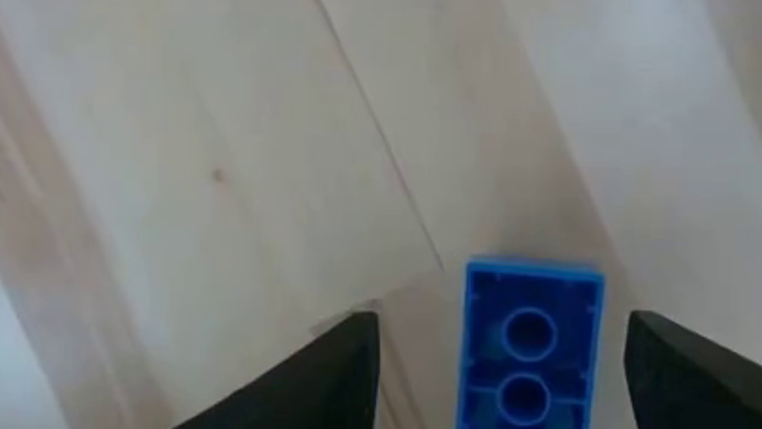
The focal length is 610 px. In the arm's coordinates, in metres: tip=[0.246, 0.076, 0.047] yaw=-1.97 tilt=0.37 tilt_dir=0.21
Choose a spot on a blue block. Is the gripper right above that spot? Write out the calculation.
Blue block: at (525, 390)
Where the gripper would land: (527, 307)
Error right in the image ≈ -0.001 m
Error up in the image ≈ -0.020 m
Image right, in the arm's axes = (cos(yaw), sin(yaw)) = (cos(-1.97), sin(-1.97)) = (-0.389, -0.921)
Image up, in the arm's axes = (-sin(yaw), cos(yaw)) = (0.921, -0.389)
Move = error right × image right + error up × image up = -0.001 × (-0.389, -0.921) + (-0.020) × (0.921, -0.389) = (-0.018, 0.009) m
Goal = tip + move = (0.246, 0.076) + (-0.018, 0.009) = (0.228, 0.085) m
Distance to move = √((-0.018)² + 0.009²) = 0.02012 m
Lined up (within 0.02 m)? 0.02012 ≥ 0.02, so no
